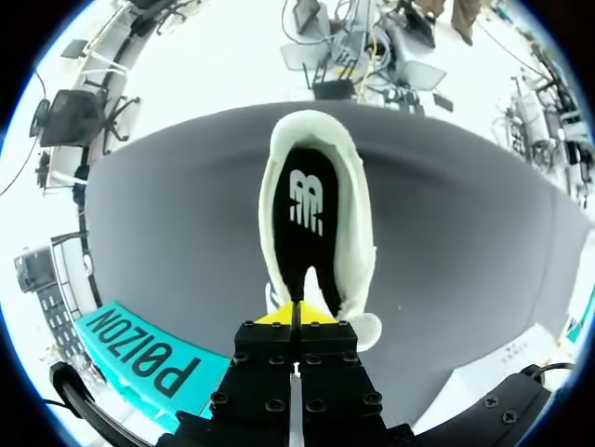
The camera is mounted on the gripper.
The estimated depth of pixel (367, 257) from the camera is 139 millimetres.
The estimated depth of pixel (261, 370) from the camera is 65 millimetres.
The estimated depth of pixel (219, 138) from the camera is 221 millimetres.
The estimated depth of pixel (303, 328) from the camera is 88 millimetres.
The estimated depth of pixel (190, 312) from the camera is 272 millimetres.
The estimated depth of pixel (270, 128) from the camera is 210 millimetres.
